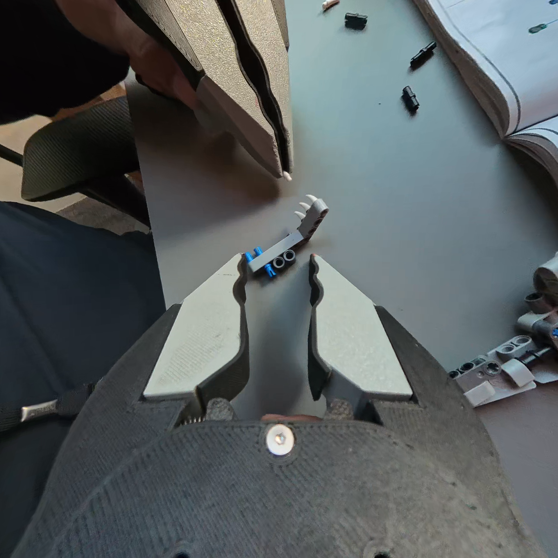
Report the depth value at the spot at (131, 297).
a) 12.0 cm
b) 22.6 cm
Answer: b
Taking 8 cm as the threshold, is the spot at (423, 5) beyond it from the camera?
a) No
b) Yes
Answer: b
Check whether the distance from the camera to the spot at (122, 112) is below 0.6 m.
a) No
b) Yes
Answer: b
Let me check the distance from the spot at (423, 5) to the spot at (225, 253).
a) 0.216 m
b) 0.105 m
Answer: a
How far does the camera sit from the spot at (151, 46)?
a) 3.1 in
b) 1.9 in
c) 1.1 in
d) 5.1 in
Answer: d
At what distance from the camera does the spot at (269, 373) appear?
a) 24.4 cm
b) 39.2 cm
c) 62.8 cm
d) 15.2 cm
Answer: d
